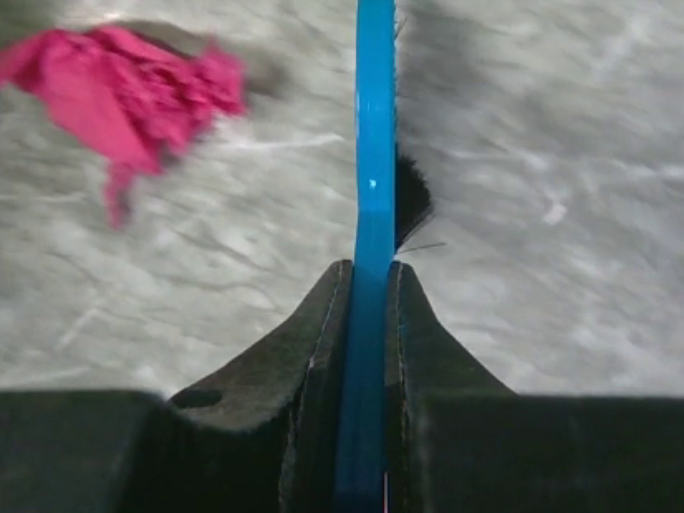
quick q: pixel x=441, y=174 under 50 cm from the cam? yes
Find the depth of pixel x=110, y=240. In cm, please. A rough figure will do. 27 cm
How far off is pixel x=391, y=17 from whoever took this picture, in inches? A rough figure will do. 6 in
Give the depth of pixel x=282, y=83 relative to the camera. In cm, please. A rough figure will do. 23 cm
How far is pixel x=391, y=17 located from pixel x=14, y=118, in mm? 175 mm
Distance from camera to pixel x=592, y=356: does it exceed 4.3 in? yes
